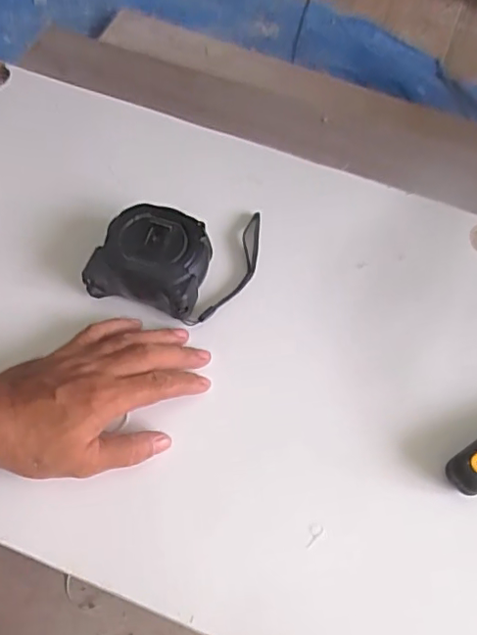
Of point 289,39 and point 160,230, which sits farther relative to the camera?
point 289,39

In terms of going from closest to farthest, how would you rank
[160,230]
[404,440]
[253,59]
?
[404,440] → [160,230] → [253,59]

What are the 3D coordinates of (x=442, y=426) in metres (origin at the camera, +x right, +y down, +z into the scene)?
(0.150, 0.082, 0.394)

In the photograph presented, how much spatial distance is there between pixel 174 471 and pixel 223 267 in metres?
0.174

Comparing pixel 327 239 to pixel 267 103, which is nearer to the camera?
pixel 327 239

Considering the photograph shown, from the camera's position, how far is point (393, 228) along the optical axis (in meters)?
0.489

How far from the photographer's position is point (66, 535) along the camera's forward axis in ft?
1.177

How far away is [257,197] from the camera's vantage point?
502 millimetres

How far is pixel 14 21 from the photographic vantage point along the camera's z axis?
1210mm

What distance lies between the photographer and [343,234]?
0.483 metres

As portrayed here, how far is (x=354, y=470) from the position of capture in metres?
0.385

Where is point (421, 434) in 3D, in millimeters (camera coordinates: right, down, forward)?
(135, 88, 393)

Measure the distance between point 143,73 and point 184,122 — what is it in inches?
4.14

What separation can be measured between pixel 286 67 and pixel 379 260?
72.2cm

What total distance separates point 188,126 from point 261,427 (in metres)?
0.308

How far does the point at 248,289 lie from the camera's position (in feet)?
1.503

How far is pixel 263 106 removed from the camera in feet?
1.961

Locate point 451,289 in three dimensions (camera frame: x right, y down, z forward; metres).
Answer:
(0.179, -0.020, 0.466)

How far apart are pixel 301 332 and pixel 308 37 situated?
0.918 m

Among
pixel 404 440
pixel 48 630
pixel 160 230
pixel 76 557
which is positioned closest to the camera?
pixel 76 557

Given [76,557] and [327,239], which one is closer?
[76,557]

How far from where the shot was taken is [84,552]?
0.354 meters

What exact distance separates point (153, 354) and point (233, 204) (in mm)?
169
